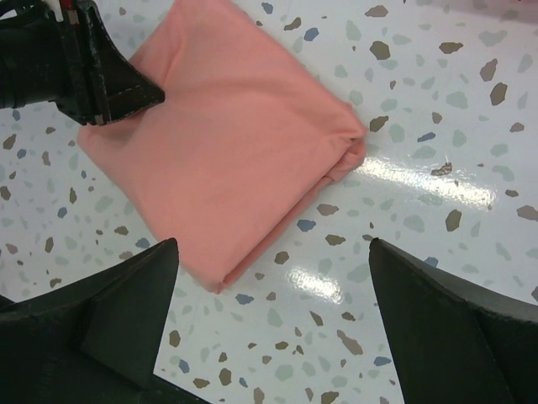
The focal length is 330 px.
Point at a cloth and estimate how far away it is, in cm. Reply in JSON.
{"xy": [219, 166], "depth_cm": 33.5}
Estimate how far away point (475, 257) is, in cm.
29.7
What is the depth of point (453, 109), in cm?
30.1
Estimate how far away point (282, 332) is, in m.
0.339
